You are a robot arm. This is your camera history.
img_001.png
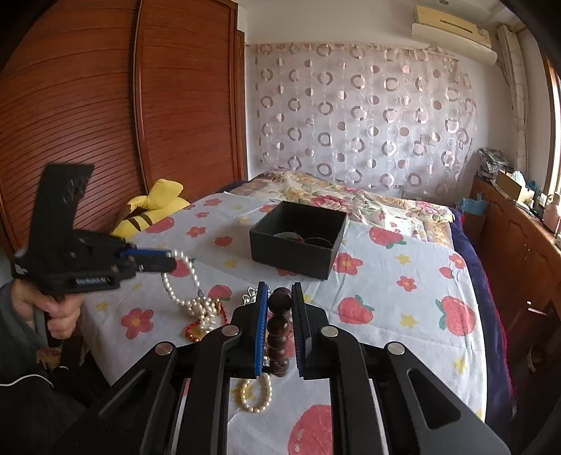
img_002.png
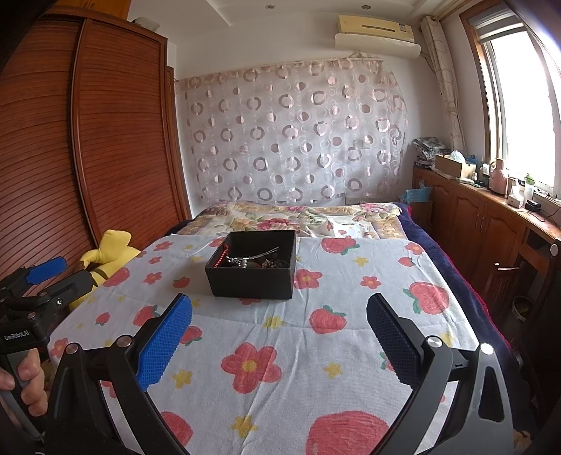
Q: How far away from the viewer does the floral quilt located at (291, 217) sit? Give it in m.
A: 1.38
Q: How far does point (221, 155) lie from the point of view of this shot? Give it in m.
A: 2.11
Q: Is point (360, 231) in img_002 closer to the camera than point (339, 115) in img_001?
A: yes
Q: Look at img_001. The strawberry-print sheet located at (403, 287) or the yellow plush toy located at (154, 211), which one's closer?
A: strawberry-print sheet
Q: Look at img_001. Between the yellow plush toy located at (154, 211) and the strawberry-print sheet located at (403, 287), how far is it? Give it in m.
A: 0.82
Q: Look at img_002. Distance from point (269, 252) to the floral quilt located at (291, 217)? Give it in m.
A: 1.01
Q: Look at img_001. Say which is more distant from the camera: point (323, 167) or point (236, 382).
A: point (323, 167)
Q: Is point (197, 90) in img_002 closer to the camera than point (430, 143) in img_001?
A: no
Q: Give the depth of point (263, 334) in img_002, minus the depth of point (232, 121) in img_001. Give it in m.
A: -1.00
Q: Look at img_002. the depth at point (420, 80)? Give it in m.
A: 1.42
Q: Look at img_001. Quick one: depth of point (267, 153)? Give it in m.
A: 2.30
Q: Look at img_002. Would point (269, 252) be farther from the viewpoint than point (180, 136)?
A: no
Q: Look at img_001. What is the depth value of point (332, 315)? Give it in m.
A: 0.25
